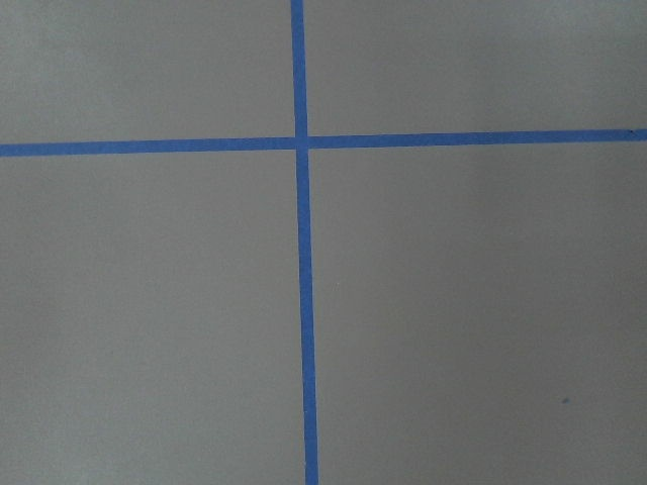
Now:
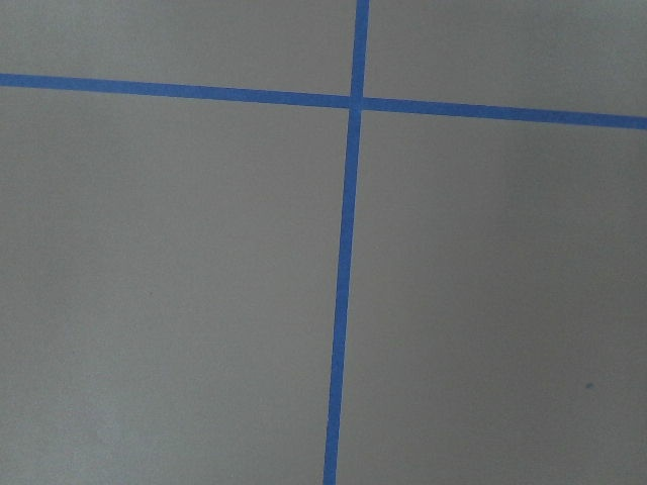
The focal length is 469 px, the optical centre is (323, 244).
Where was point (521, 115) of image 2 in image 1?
[466, 140]
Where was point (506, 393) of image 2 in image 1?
[485, 421]
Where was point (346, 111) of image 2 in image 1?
[292, 152]
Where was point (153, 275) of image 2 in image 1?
[111, 336]
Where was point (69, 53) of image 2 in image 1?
[10, 120]
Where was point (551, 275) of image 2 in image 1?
[515, 295]
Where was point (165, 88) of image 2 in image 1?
[109, 146]
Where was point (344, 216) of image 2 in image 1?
[301, 257]
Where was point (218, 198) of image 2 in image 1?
[172, 251]
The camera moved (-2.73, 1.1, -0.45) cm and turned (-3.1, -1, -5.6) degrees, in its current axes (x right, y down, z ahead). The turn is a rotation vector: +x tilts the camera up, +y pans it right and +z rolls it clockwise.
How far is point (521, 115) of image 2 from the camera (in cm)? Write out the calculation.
Same point in image 1: (466, 140)
Lens distortion: small
Without the rotation = (466, 140) rotated by (3.1, 1, 5.6) degrees = (488, 128)
Parallax in x = 488 − 521 = -33 px
Pixels from centre = 488 − 323 = 165 px
Depth = (focal length × move right − pixels from centre × move ahead) ÷ parallax = (469 × (-2.73) − 165 × (-0.45)) ÷ (-33) = (-1280.37 − (-74.25)) ÷ (-33) = -1206.12 ÷ (-33) = 36.5 cm
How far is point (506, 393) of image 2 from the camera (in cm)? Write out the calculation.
Same point in image 1: (485, 421)
Lens distortion: small
Without the rotation = (485, 421) rotated by (3.1, 1, 5.6) degrees = (474, 409)
Parallax in x = 474 − 506 = -32 px
Pixels from centre = 474 − 323 = 151 px
Depth = (focal length × move right − pixels from centre × move ahead) ÷ parallax = (469 × (-2.73) − 151 × (-0.45)) ÷ (-32) = (-1280.37 − (-67.95)) ÷ (-32) = -1212.42 ÷ (-32) = 37.9 cm
